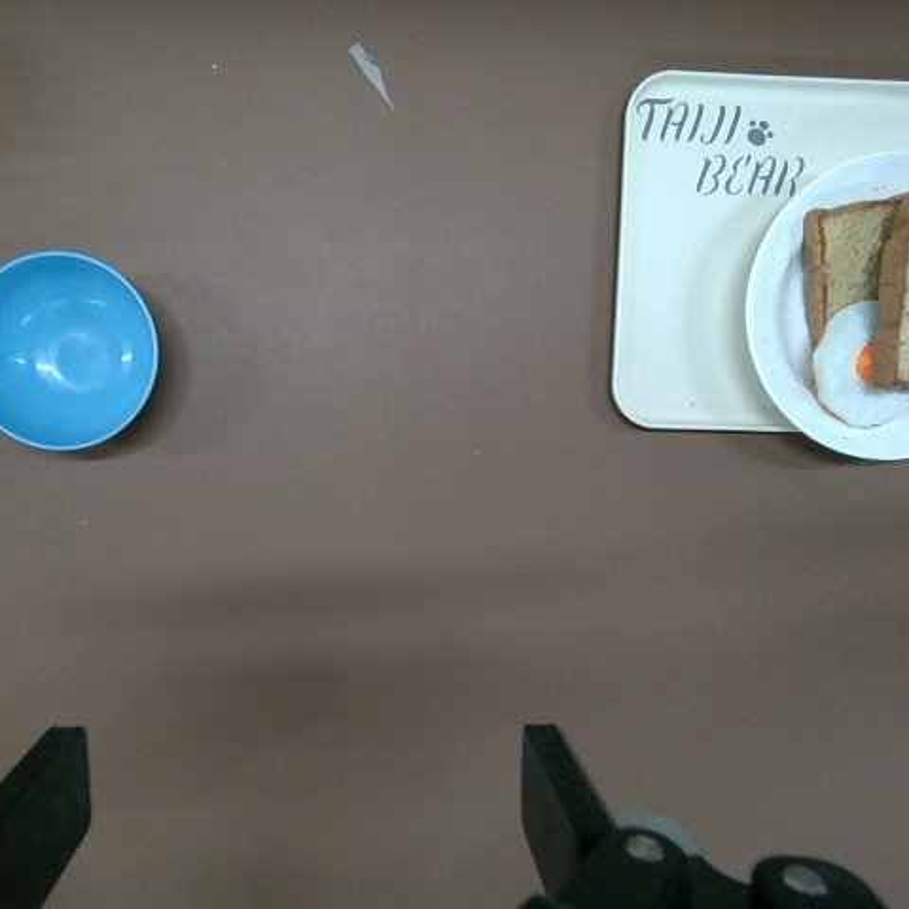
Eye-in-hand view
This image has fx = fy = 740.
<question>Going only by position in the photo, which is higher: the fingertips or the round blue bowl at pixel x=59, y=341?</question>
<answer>The round blue bowl at pixel x=59, y=341 is higher in the photo.</answer>
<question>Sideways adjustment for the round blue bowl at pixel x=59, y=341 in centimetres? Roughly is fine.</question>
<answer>21 centimeters to the left, approximately.</answer>
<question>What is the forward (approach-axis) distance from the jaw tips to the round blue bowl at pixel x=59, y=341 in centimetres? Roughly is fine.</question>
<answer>Approx. 38 centimeters.</answer>
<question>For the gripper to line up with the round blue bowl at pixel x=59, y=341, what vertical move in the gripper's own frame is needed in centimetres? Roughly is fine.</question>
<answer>Roughly 12 centimeters up.</answer>
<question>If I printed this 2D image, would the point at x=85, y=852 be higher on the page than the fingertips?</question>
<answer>No.</answer>
